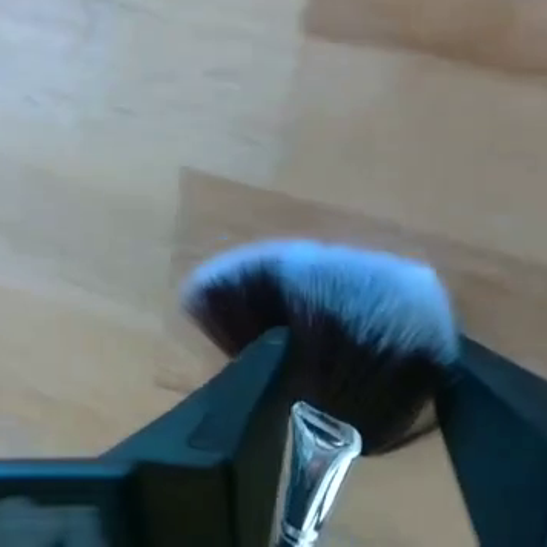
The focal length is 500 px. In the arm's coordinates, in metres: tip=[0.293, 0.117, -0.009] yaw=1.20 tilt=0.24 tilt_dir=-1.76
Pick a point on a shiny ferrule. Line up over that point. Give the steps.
Shiny ferrule: at (318, 447)
Going straight down, the gripper lands at: (370, 352)
Offset right in the image ≈ -0.009 m
Offset up in the image ≈ -0.019 m
Image right, in the arm's axes = (cos(yaw), sin(yaw)) = (cos(1.20), sin(1.20)) = (0.362, 0.932)
Image up, in the arm's axes = (-sin(yaw), cos(yaw)) = (-0.932, 0.362)
Move = offset right · image right + offset up · image up = -0.009 · (0.362, 0.932) + (-0.019) · (-0.932, 0.362) = (0.014, -0.015) m
Target = tip + move = (0.293, 0.117) + (0.014, -0.015) = (0.307, 0.102) m
Distance to move = √(0.014² + (-0.015)²) = 0.021 m
Lined up to begin with (within 0.02 m)? 0.021 ≥ 0.02, so no
